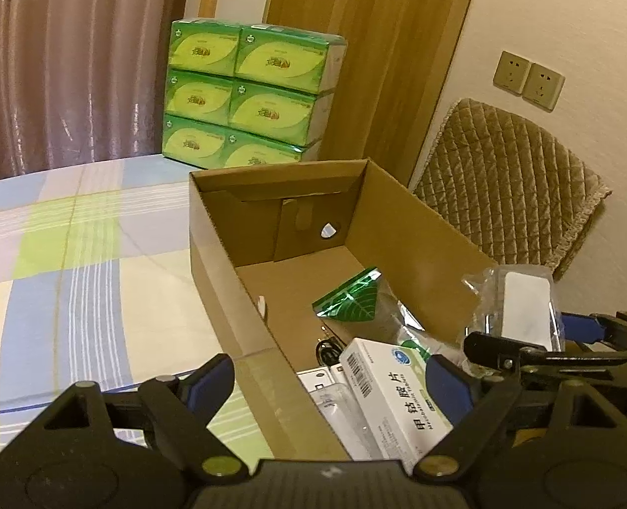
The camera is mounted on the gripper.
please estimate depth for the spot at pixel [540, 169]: The distance between the lens and the spot at pixel [540, 169] is 61.8 cm.
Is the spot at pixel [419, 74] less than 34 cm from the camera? no
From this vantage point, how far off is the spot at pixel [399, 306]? The camera depth at the spot at pixel [399, 306] is 39.3 cm.
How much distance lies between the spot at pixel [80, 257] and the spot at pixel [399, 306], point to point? From the spot at pixel [80, 257] to the spot at pixel [399, 306] it is 38.0 cm.
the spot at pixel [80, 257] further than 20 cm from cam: yes
